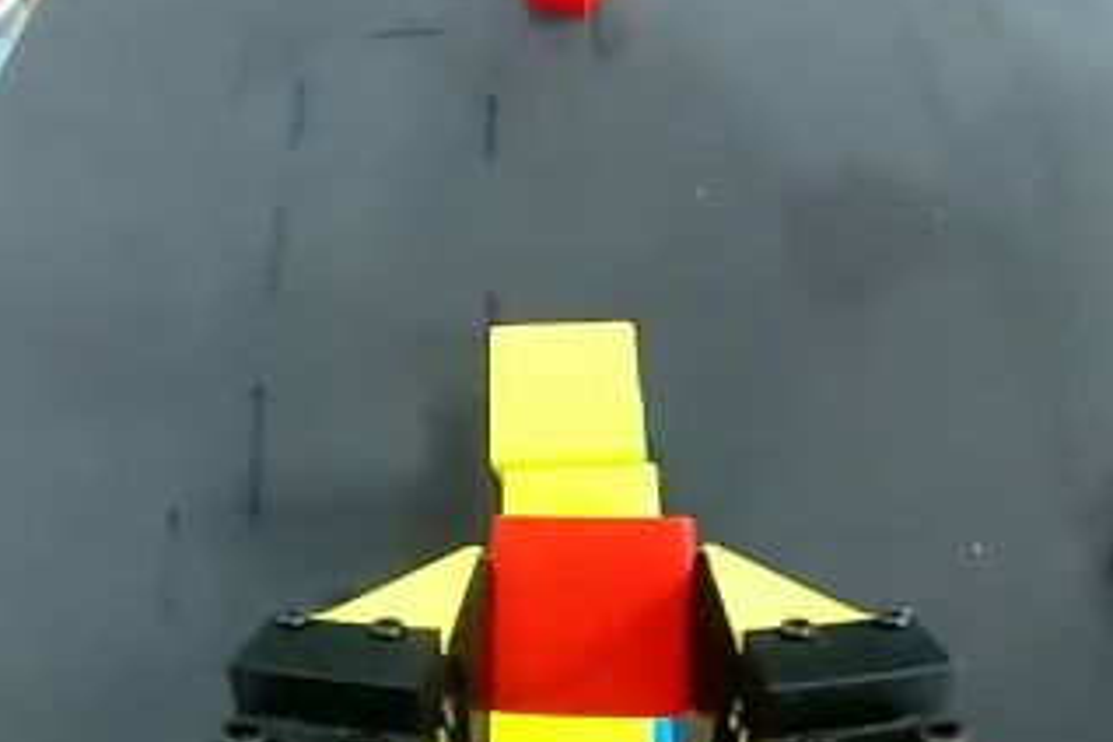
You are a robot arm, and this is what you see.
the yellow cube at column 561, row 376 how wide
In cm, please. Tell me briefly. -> roughly 3.0 cm
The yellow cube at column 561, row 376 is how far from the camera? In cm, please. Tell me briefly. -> Around 15.0 cm.
